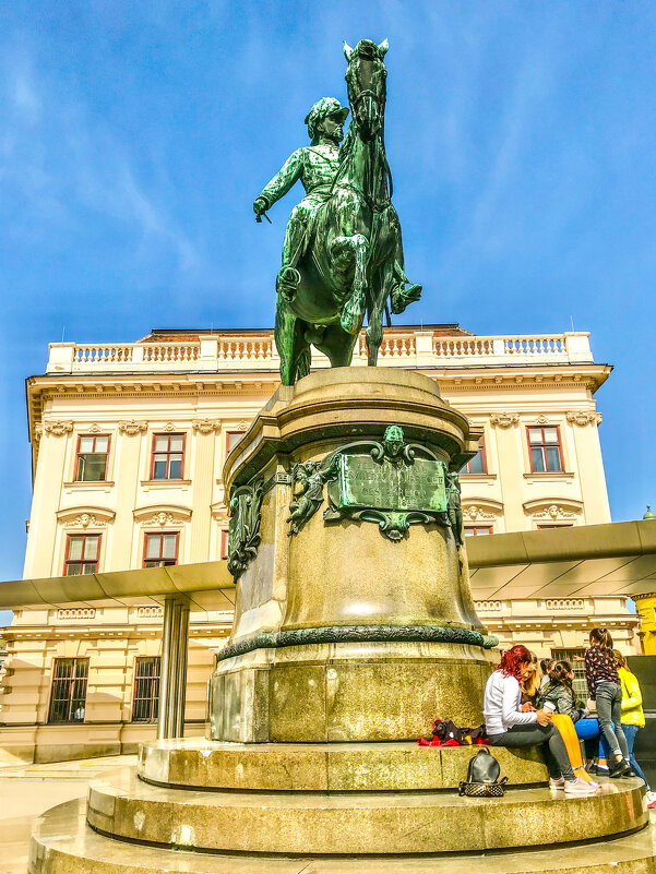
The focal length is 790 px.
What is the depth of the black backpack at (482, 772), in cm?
444.9
